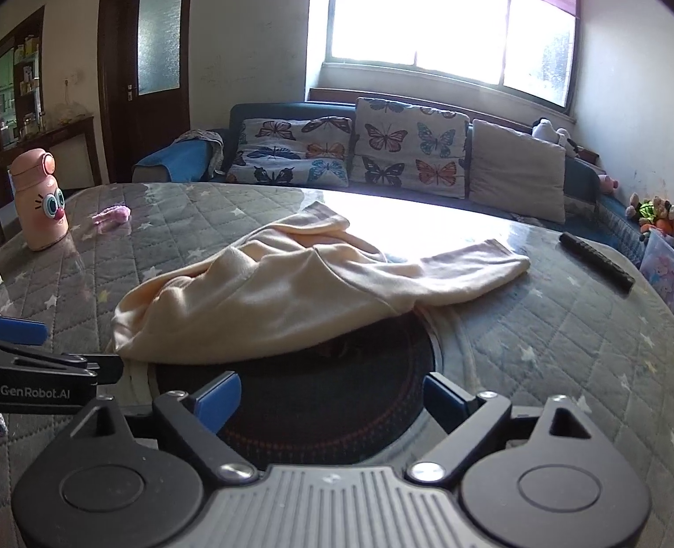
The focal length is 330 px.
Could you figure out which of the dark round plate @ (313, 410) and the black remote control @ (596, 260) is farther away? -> The black remote control.
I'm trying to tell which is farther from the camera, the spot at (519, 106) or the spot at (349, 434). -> The spot at (519, 106).
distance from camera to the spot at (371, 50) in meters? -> ~2.17 m.
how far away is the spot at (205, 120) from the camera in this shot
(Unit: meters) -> ~1.85 m.
